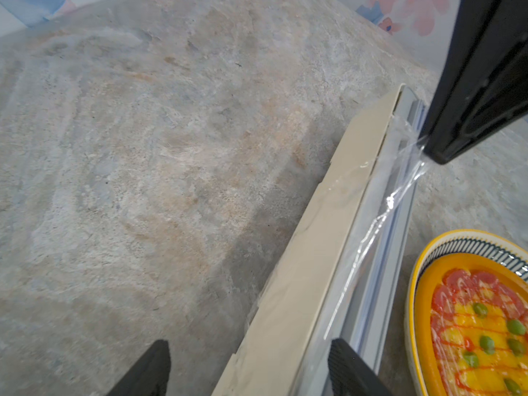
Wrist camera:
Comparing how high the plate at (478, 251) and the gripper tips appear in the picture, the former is higher.
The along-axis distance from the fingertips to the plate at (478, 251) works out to 126 mm.
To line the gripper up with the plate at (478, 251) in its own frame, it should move 216 mm right and 48 mm down.
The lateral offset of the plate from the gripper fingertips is 216 mm right.
